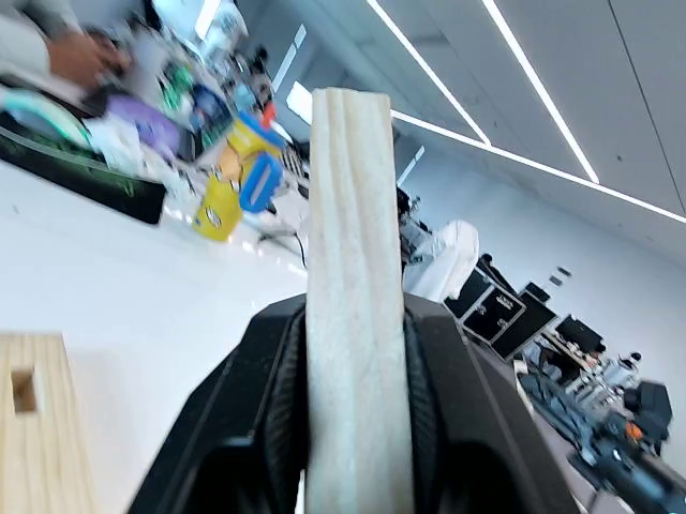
Which is nearer to the camera, would you say: the long pale leg at x=349, y=193 or pixel x=194, y=257?
The long pale leg at x=349, y=193
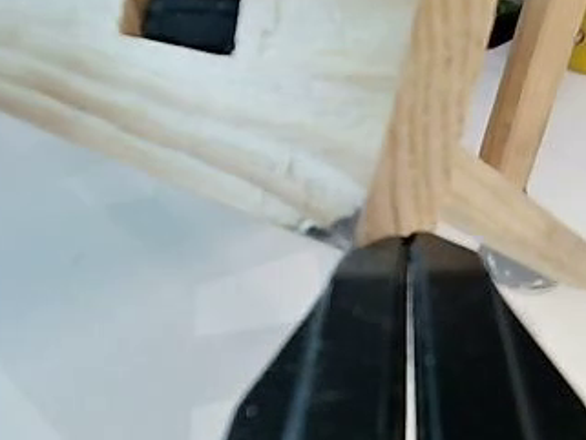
Which is nearer to the camera, would you say: the crossbar at x=537, y=44 or pixel x=453, y=88?
Pixel x=453, y=88
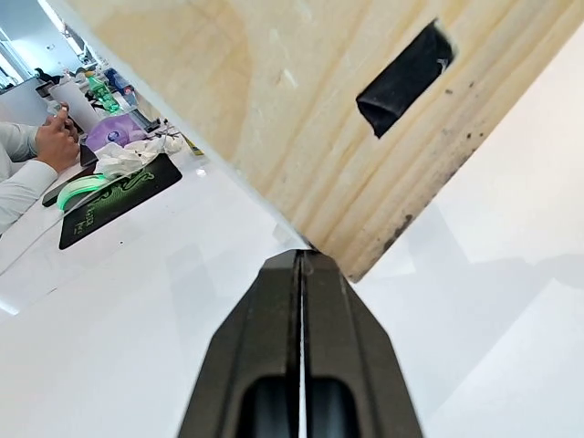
Which is nearer to the camera, would you say: pixel x=50, y=286 or the dark mouse mat at x=115, y=196?
Pixel x=50, y=286
